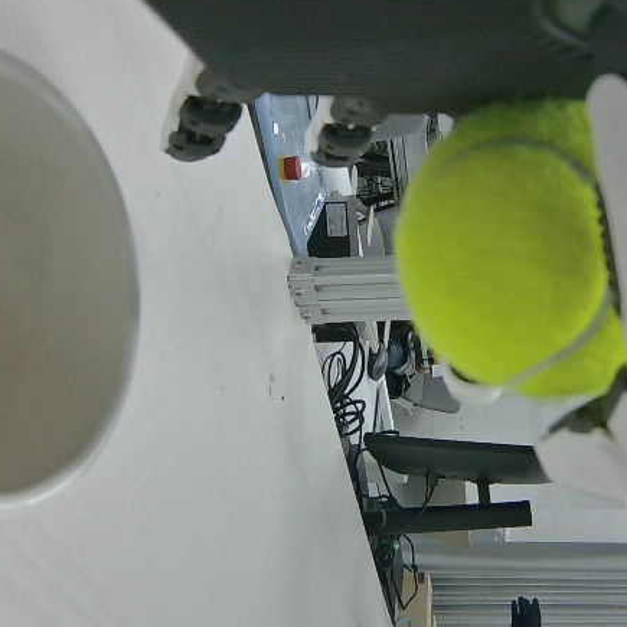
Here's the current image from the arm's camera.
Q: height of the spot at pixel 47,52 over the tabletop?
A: 0.0 inches
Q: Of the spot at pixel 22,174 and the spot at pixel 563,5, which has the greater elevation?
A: the spot at pixel 563,5
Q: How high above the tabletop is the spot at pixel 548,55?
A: 7.8 inches
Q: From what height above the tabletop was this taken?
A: 7.4 inches
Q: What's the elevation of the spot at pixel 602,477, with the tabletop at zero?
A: 8.1 inches
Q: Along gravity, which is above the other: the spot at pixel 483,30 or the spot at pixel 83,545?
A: the spot at pixel 483,30
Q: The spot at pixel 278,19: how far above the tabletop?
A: 6.4 inches
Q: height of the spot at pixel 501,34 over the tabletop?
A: 7.5 inches
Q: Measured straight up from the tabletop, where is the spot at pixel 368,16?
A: 6.9 inches
